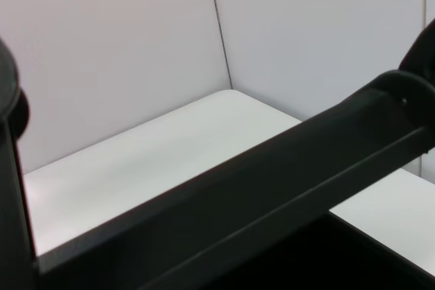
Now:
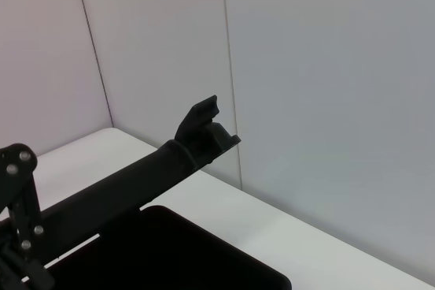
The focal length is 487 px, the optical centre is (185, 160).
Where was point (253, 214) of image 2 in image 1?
out of view
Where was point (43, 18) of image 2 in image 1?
out of view
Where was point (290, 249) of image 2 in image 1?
out of view
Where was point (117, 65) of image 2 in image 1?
[241, 6]
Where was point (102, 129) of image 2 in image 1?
[217, 92]
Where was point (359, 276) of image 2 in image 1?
out of view
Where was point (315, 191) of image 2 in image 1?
out of view
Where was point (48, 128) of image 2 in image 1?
[156, 89]
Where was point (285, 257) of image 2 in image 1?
out of view
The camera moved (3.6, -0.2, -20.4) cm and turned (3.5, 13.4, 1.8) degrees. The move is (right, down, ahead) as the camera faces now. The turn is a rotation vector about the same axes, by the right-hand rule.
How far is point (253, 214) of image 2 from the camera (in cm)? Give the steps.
Same point in image 1: out of view, so can't triangulate
Estimated depth: about 71.4 cm
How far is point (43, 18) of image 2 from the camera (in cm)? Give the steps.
Same point in image 1: out of view, so can't triangulate
Estimated depth: about 94.7 cm
